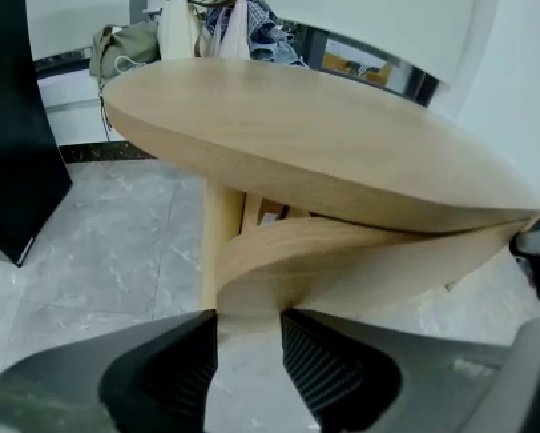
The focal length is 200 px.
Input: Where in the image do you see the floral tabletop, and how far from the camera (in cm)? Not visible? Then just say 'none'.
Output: none
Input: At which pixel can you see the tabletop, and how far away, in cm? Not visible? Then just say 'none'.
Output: (318, 151), 7.3 cm
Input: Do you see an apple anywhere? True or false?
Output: False
